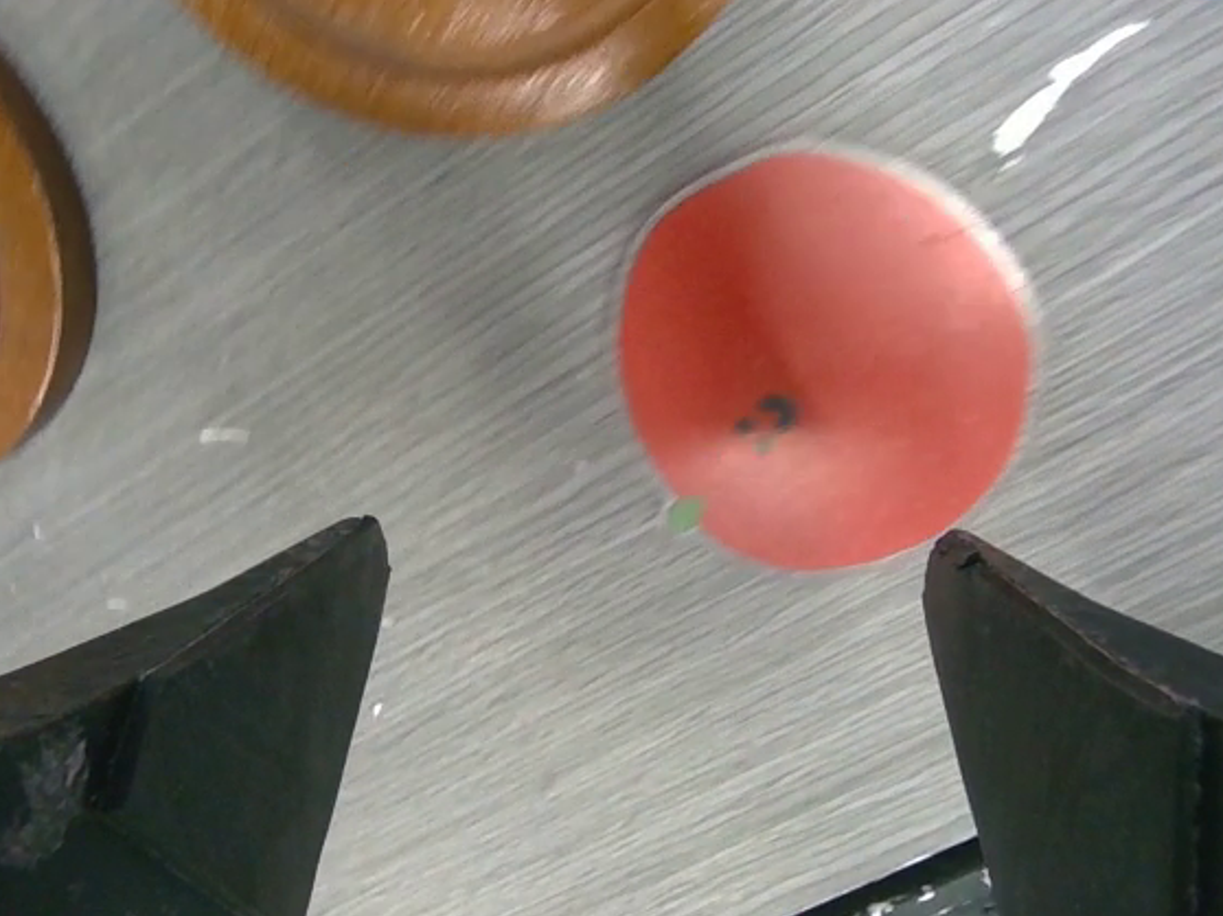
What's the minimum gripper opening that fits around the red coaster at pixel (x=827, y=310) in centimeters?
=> 7.9
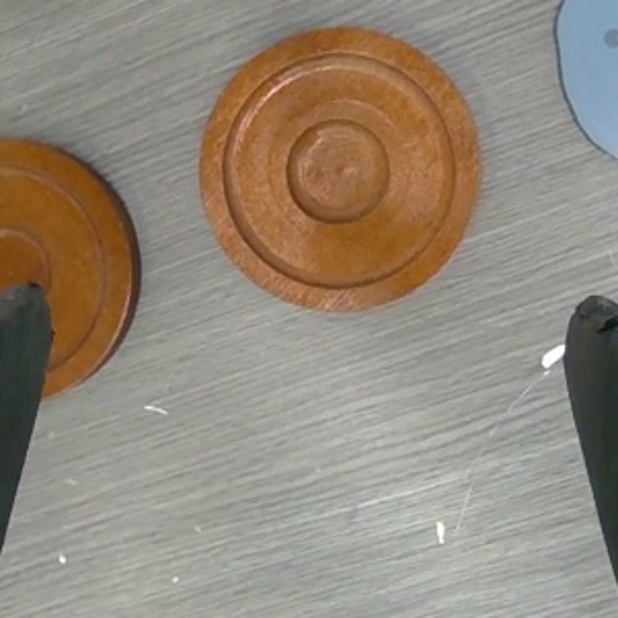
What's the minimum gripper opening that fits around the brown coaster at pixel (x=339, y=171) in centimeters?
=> 10.8
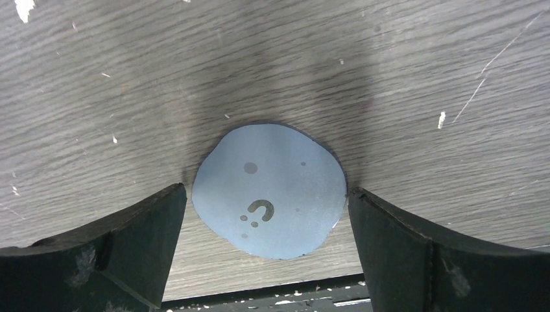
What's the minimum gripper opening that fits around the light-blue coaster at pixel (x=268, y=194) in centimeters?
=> 8.1
